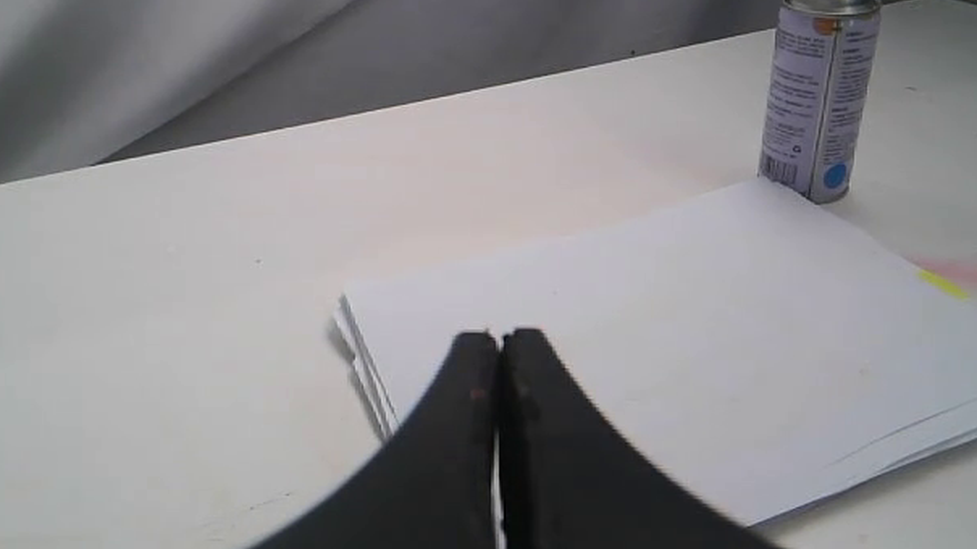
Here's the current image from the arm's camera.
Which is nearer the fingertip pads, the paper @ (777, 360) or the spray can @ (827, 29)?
the paper
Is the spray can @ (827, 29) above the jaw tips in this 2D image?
yes
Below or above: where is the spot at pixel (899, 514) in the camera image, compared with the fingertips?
below
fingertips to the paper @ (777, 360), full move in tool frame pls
right: 14.1 cm, then down: 14.1 cm, then forward: 24.8 cm
